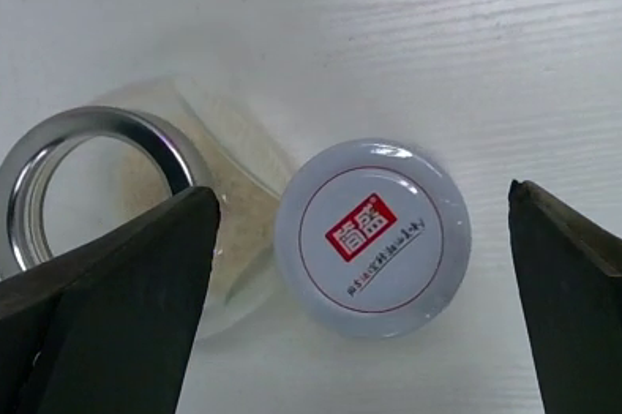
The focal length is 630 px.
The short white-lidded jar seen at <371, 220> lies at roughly 19 cm from the camera.
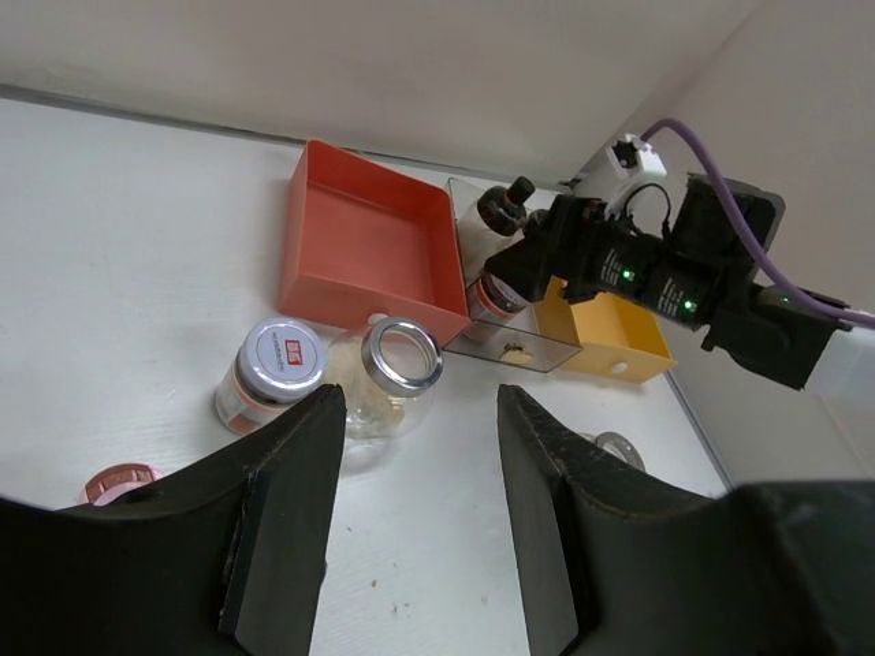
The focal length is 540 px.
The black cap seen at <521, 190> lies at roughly 59 cm from the camera.
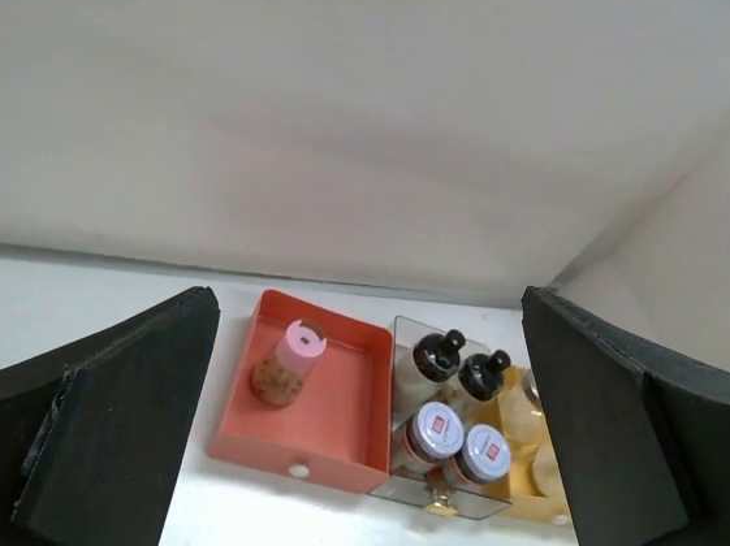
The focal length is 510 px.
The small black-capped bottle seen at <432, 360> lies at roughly 61 cm from the camera.
